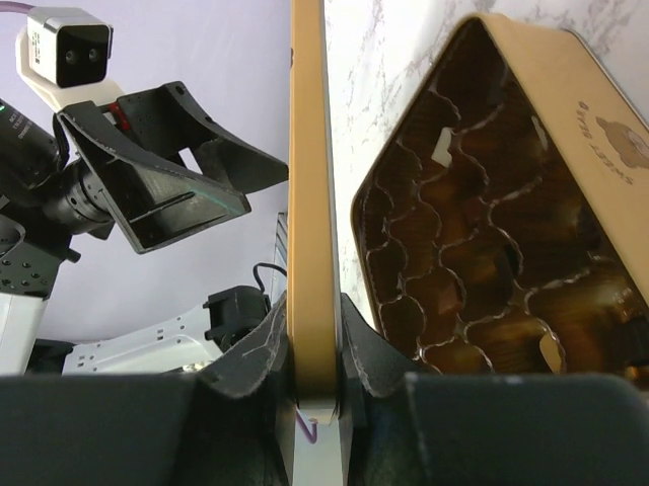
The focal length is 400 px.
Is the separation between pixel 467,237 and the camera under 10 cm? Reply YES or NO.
NO
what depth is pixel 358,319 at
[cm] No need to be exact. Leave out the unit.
11
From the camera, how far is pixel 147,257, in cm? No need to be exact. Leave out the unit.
78
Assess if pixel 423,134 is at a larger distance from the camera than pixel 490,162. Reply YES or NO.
YES
